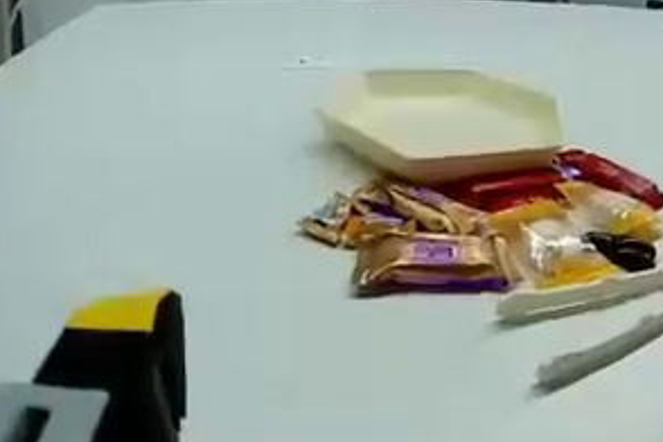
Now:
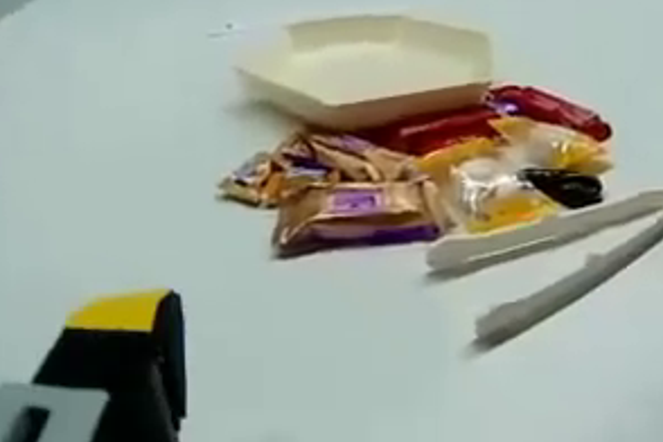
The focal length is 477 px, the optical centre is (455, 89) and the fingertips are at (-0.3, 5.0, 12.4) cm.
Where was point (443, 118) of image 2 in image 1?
[512, 177]
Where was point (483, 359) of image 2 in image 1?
[539, 403]
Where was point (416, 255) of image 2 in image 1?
[485, 305]
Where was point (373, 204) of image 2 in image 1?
[450, 255]
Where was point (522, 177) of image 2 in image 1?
[585, 239]
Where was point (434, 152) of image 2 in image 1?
[505, 210]
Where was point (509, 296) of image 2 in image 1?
[568, 347]
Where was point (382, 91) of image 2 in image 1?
[458, 149]
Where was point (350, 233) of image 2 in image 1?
[426, 280]
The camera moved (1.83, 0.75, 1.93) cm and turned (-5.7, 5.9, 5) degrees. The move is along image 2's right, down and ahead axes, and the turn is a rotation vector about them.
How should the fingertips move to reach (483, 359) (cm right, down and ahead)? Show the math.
In image 1: (539, 403)
Lens distortion: too large to triangulate
Depth ≈ 16.2 cm
Right of the camera ≈ 1.1 cm
Down from the camera ≈ 10.4 cm
Offset = (right, down, depth) - fingertips = (1.1, 10.4, 16.2) - (-0.3, 5.0, 12.4) = (1.4, 5.4, 3.8) cm
Between the fingers? no
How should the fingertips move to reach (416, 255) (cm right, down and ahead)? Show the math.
In image 1: (485, 305)
Lens distortion: too large to triangulate
Depth ≈ 21.6 cm
Right of the camera ≈ -1.9 cm
Down from the camera ≈ 7.9 cm
Offset = (right, down, depth) - fingertips = (-1.9, 7.9, 21.6) - (-0.3, 5.0, 12.4) = (-1.6, 2.9, 9.2) cm
Between the fingers? no
